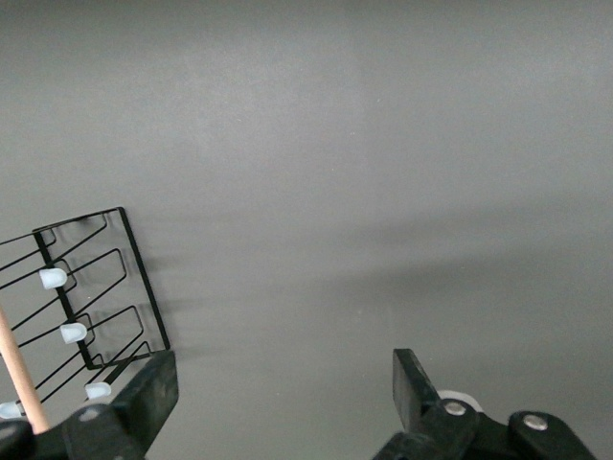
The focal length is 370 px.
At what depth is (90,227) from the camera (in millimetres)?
519

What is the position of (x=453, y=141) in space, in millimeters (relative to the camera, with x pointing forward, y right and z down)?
(481, 187, -121)

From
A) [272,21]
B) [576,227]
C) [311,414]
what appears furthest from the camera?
[311,414]

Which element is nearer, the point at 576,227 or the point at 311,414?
the point at 576,227

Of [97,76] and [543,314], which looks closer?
[97,76]

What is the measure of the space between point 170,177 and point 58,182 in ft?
0.518

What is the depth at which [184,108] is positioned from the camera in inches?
18.94

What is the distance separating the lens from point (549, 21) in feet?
1.469

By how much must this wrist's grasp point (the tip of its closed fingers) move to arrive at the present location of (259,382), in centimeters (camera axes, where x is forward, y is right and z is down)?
(39.8, -6.6, 16.4)

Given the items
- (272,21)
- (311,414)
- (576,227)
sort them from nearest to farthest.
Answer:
(272,21) < (576,227) < (311,414)

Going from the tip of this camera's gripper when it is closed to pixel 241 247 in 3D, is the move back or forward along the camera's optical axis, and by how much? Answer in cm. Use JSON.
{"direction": "forward", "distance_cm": 35.4}

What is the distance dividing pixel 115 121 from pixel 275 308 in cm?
33.3

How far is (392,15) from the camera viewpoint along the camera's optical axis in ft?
1.481

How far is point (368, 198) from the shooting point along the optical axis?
1.638ft

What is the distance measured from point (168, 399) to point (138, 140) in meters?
0.433

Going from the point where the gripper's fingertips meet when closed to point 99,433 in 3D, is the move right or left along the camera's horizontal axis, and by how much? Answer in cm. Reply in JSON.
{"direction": "left", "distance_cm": 4.4}

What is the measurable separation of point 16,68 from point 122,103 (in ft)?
0.459

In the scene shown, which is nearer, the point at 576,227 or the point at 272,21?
the point at 272,21

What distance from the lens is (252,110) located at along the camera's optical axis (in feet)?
1.572

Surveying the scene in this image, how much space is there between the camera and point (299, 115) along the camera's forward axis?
18.86 inches

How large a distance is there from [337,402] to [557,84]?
1.743 ft

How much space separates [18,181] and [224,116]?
11.92 inches

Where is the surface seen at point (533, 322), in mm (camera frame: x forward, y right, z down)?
(529, 321, 127)

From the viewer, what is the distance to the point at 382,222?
1.658ft

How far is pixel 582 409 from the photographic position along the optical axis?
0.556 m

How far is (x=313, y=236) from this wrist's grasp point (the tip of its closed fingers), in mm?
353

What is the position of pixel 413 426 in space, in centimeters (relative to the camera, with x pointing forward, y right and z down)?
(11.6, 3.3, 6.1)
